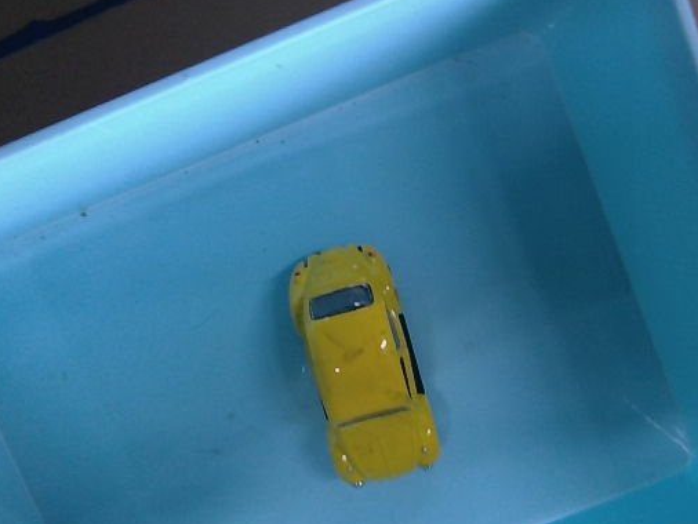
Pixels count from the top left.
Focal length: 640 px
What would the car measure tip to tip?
approx. 0.102 m
